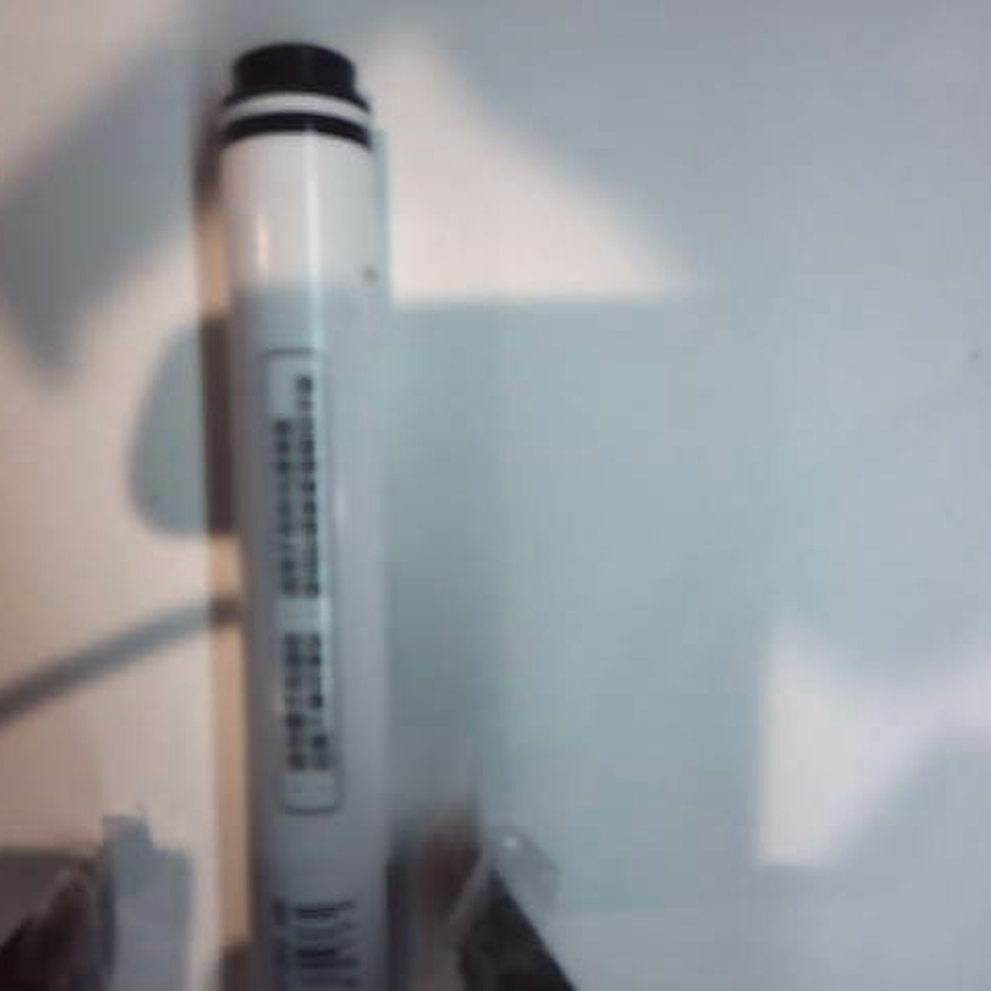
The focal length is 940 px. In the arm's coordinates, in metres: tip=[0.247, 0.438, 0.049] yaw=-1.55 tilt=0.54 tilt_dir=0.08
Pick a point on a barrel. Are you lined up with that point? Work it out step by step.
Barrel: at (310, 620)
Going straight down, the gripper lands at: (291, 857)
Offset right in the picture ≈ 0.003 m
Offset up in the picture ≈ 0.025 m
Picture right, in the arm's axes = (cos(yaw), sin(yaw)) = (cos(-1.55), sin(-1.55)) = (0.021, -1.000)
Picture up, in the arm's axes = (-sin(yaw), cos(yaw)) = (1.000, 0.021)
Move = offset right × picture right + offset up × picture up = 0.003 × (0.021, -1.000) + 0.025 × (1.000, 0.021) = (0.025, -0.002) m
New position = tip + move = (0.247, 0.438) + (0.025, -0.002) = (0.272, 0.436) m
Distance to move = √(0.025² + (-0.002)²) = 0.025 m
Lined up (within 0.02 m)? 0.025 ≥ 0.02, so no
